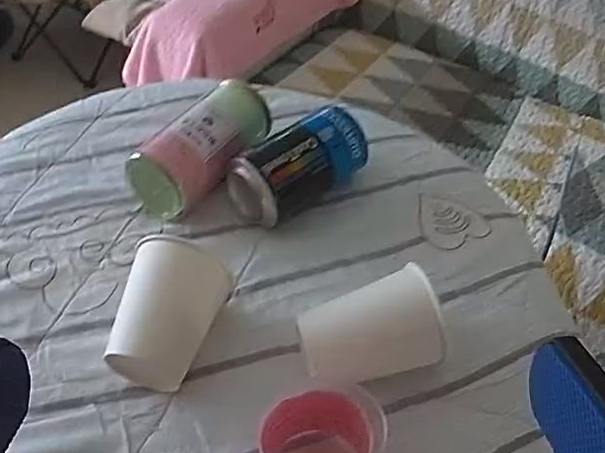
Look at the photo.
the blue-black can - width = 63 mm.
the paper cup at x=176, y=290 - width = 58 mm.
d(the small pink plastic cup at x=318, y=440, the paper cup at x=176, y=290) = 131 mm.
